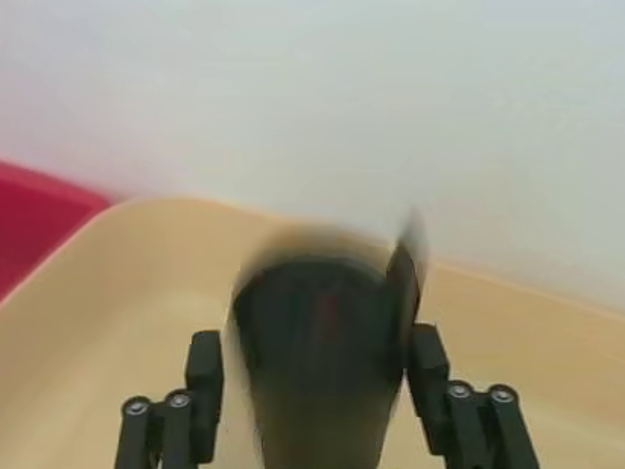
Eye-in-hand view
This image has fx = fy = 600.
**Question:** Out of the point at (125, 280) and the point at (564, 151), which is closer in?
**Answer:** The point at (564, 151)

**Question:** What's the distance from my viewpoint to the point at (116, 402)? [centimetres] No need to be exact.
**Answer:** 31 cm

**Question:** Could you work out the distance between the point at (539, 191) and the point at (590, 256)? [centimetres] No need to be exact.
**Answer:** 5 cm

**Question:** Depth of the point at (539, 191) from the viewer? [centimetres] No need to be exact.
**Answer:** 29 cm

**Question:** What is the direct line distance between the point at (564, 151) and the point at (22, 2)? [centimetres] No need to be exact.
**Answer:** 28 cm

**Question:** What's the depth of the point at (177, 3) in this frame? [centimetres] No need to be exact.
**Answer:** 28 cm

